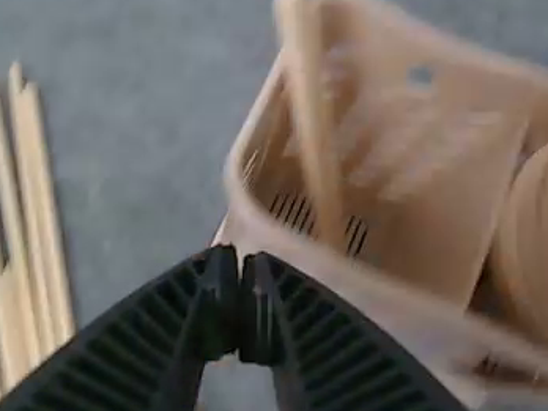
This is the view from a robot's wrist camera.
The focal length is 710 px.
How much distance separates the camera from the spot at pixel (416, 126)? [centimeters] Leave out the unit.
24.6
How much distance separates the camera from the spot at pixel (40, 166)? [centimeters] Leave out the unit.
32.7
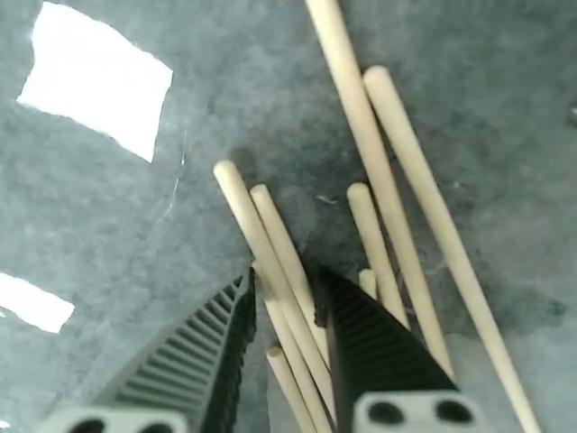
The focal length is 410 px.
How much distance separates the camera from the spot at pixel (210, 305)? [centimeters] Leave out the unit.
10.5
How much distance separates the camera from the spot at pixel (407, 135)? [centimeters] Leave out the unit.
9.3
